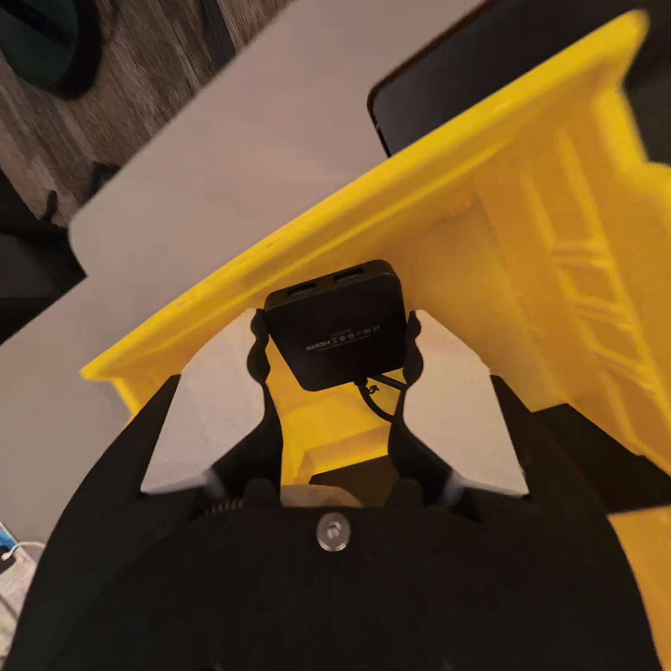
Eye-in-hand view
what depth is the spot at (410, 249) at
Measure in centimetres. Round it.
17
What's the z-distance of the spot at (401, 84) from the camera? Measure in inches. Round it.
6
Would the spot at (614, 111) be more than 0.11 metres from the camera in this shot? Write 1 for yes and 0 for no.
0
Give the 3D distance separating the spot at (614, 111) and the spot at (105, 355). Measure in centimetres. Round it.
19
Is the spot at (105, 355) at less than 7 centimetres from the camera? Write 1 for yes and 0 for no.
0
